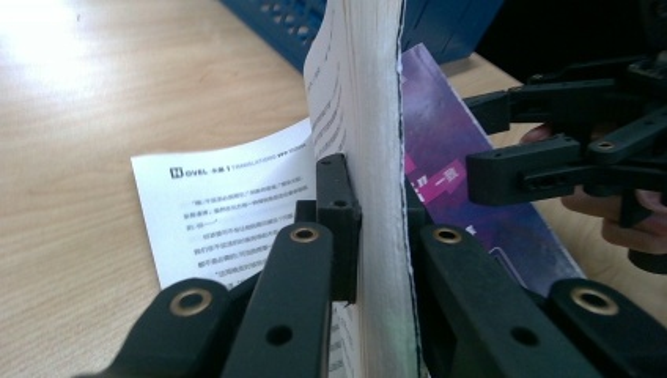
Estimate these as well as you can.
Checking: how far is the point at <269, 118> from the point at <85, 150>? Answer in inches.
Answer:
Best guess: 4in.
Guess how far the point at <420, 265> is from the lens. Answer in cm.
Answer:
It's about 7cm away.
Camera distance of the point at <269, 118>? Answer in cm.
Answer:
24cm.
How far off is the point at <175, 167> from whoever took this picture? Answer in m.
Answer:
About 0.19m from the camera.
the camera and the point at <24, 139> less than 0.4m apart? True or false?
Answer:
true
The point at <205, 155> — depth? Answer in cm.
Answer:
20cm or so.
